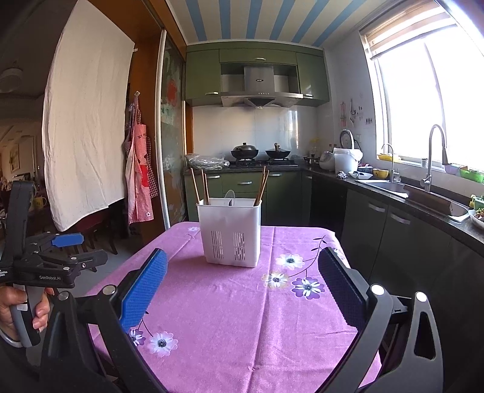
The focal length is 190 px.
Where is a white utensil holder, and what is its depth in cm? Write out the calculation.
Position in the image: (230, 229)
Endpoints: (200, 231), (260, 233)
Apparent span = sqrt((260 - 200)**2 + (233 - 231)**2) = 60 px
Physical span ~ 14.0 cm
Depth = focal length * physical span / apparent span = 190 * 14.0 / 60 = 44.3 cm
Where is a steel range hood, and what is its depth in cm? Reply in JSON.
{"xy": [259, 93], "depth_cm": 179.9}
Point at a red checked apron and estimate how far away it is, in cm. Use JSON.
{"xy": [138, 167], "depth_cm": 124.5}
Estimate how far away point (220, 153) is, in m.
2.371
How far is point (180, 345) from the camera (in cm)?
21.6
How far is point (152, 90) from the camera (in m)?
1.197
